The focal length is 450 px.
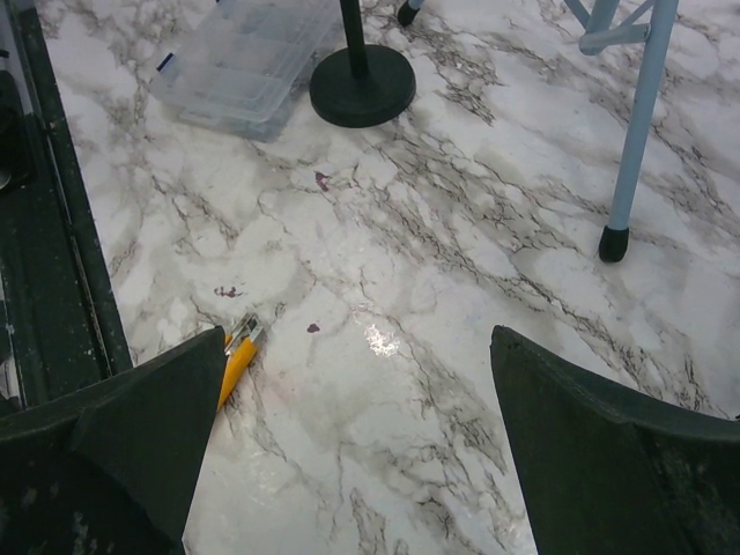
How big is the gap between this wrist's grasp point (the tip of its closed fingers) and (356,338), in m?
0.201

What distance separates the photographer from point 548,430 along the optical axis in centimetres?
9.9

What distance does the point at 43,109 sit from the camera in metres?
0.519

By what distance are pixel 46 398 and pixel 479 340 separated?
0.338 metres

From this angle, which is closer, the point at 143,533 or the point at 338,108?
the point at 143,533

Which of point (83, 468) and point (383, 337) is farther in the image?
point (383, 337)

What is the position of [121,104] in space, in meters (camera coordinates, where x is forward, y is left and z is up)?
(0.504, 0.283, 0.198)

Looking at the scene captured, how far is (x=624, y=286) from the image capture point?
34.5cm

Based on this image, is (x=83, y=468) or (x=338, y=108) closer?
(x=83, y=468)

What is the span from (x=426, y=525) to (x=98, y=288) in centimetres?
33.4

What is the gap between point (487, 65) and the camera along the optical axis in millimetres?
471

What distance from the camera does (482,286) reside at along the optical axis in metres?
0.357

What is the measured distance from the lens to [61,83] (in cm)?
53.3

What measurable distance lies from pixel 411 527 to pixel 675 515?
0.258 meters

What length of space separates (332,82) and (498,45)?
0.611 feet

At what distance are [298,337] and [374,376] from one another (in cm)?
6.7

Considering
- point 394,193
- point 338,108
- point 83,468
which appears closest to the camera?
point 83,468

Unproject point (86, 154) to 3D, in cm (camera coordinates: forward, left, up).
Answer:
(47.4, 30.4, 13.4)

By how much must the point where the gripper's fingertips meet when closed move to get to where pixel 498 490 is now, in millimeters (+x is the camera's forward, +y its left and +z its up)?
(141, -87, -116)

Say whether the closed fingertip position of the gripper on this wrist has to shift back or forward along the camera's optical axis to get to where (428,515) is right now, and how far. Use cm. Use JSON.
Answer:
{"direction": "forward", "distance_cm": 13.9}

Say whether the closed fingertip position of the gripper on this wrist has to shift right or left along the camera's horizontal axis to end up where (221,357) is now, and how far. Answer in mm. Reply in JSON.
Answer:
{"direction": "left", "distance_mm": 44}

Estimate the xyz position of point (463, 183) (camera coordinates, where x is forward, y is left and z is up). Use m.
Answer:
(0.405, -0.080, 0.087)

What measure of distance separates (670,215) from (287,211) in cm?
32.4

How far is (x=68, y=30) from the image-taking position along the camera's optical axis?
58.4cm

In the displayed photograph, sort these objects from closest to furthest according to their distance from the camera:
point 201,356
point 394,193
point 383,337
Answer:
point 201,356 < point 383,337 < point 394,193

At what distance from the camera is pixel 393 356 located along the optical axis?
0.339m

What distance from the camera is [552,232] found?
372 mm
